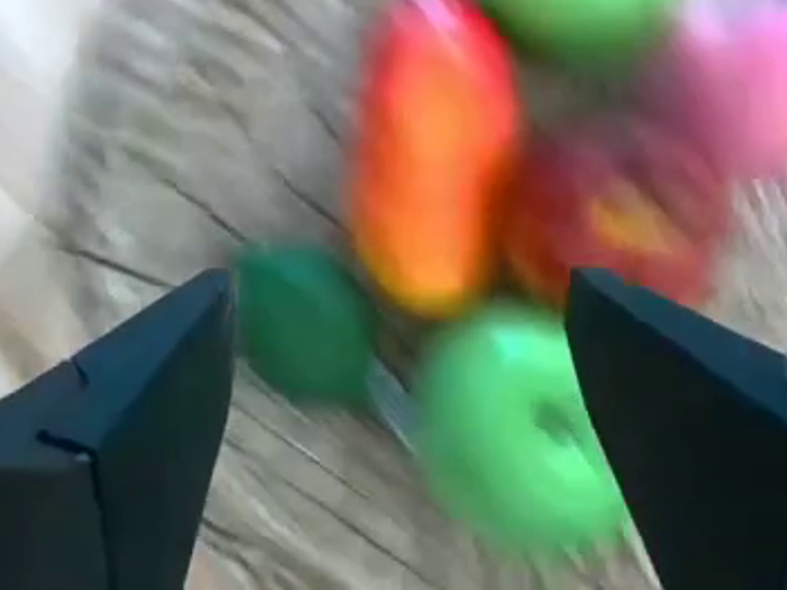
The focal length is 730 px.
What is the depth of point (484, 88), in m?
0.251
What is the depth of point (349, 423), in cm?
28.7
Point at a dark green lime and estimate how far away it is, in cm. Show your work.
Position in the image: (305, 322)
Opposite edges: (304, 244), (304, 401)
Size in pixels = 401 − 244 = 157 px
Real size ≈ 5.9 cm
Depth = focal length × real size / size in pixels = 730 × 5.9 / 157 = 27.4 cm
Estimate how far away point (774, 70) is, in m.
0.238
